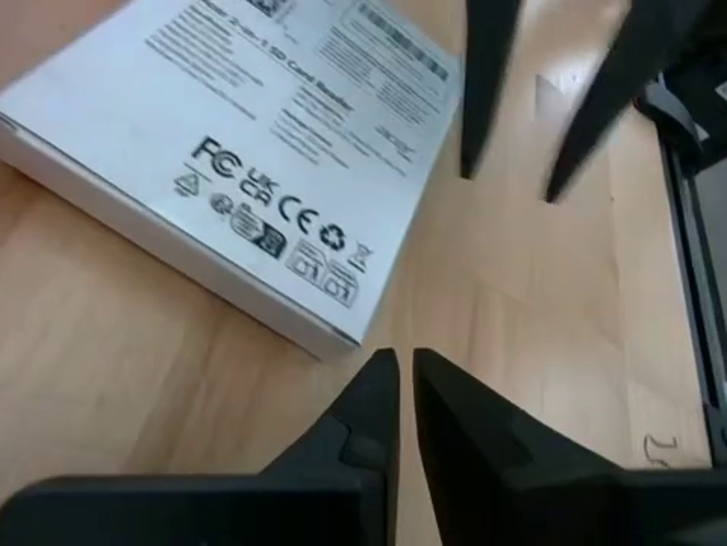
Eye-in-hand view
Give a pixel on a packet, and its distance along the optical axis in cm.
<232, 152>, 11.0 centimeters
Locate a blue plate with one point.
Blue plate not visible
